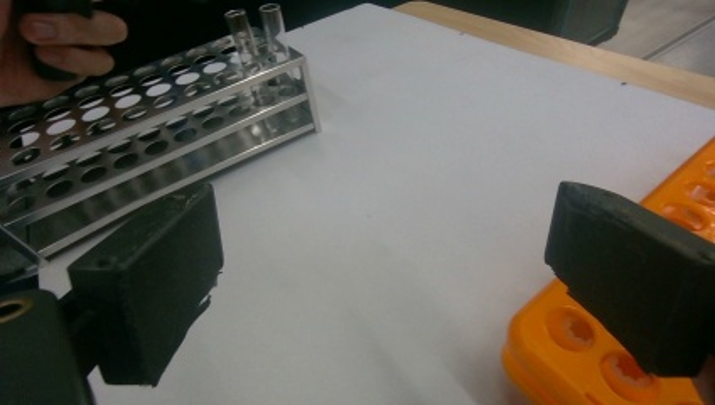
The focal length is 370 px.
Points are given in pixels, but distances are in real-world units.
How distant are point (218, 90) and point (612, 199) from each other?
10.35 inches

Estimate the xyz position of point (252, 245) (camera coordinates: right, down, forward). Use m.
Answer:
(-0.073, 0.029, 0.255)

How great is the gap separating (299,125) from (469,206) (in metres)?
0.167

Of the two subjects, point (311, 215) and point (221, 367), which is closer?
point (221, 367)

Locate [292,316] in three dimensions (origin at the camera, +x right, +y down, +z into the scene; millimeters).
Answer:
(-37, 66, 214)

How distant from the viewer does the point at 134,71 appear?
1.022 ft

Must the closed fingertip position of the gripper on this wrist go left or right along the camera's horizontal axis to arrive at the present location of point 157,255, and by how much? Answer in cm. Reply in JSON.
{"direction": "left", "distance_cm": 4.5}

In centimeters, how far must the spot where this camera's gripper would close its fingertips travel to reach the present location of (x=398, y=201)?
15.9

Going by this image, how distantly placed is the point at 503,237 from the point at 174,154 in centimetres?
24.5

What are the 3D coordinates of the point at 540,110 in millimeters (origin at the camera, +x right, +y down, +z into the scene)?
(166, -84, 329)

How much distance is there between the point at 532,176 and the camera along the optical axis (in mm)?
272

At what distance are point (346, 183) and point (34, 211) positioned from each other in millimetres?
215

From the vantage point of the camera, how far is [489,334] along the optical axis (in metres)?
0.193

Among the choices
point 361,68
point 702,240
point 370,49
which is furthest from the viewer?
point 370,49

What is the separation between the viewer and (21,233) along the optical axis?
0.252 meters

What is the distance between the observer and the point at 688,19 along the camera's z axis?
76.15 inches

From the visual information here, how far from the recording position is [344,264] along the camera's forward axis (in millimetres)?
236

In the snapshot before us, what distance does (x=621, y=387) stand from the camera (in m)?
0.128

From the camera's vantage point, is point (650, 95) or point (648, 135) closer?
point (648, 135)

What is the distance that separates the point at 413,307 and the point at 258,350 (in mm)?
90

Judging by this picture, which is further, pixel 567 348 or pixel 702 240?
pixel 567 348

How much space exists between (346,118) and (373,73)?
94 mm

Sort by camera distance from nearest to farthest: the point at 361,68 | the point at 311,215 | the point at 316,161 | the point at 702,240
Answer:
the point at 702,240 < the point at 311,215 < the point at 316,161 < the point at 361,68

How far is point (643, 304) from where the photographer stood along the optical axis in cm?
6.7

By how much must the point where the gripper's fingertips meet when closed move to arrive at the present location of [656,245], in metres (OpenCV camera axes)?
(0.043, -0.001, -0.049)

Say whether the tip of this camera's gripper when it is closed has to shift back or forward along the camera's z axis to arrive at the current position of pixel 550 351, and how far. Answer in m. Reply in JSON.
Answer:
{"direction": "forward", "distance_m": 0.026}

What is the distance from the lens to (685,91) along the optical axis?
1.170 feet
